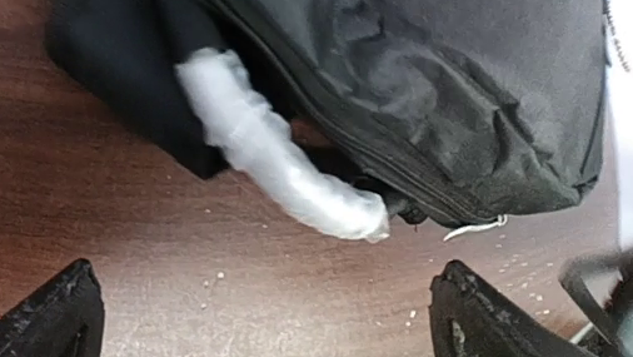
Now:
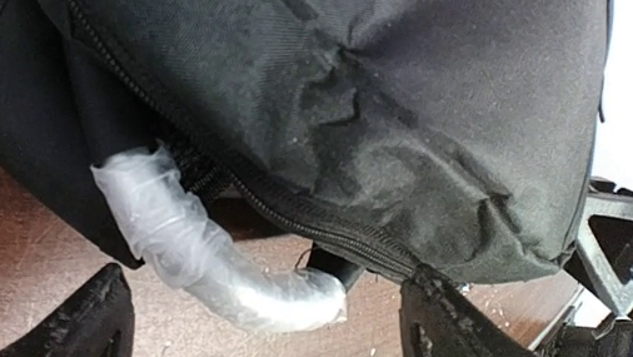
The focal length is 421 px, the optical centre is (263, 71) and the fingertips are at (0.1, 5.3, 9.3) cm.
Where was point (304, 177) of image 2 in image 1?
[344, 80]
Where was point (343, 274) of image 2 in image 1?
[386, 197]
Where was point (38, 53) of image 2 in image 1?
out of view
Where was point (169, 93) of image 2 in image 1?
[239, 2]
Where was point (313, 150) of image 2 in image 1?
[349, 60]
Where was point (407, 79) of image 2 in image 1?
[419, 5]
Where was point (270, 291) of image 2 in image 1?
[321, 181]
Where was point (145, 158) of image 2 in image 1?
[219, 55]
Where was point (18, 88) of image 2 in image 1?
[111, 18]
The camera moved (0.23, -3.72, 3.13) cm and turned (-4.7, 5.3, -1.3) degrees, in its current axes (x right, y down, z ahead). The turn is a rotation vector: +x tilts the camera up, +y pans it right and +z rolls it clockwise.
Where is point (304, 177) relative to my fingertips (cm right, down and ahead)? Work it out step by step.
Same point in image 1: (344, 80)
Lens distortion: small
With the camera's turn undone = (344, 80) rotated by (4.7, -5.3, 1.3) degrees = (304, 47)
Parallax in y = 47 - 177 = -130 px
Pixels from centre = 47 - 71 = -24 px
Depth = (focal length * move down - pixels from centre * move ahead) / parallax = (421 * (-3.72) - (-24) * 3.13) / (-130) = (-1566.12 - (-75.12)) / (-130) = -1491 / (-130) = 11.5 cm
Right of the camera = (x - centre x) * depth / focal length = (304 - 263) * 11.5 / 421 = 1.1 cm
Down from the camera = (y - centre y) * depth / focal length = (177 - 71) * 11.5 / 421 = 2.9 cm
Offset = (right, down, depth) - fingertips = (1.1, 2.9, 11.5) - (0.1, 5.3, 9.3) = (1.0, -2.4, 2.2) cm
Between the fingers? no
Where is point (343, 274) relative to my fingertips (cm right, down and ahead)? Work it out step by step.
Same point in image 1: (386, 197)
Lens distortion: too large to triangulate
Estimated depth ≈ 14.6 cm
Right of the camera ≈ 3.1 cm
Down from the camera ≈ 7.7 cm
Offset = (right, down, depth) - fingertips = (3.1, 7.7, 14.6) - (0.1, 5.3, 9.3) = (3.0, 2.4, 5.3) cm
Between the fingers? no
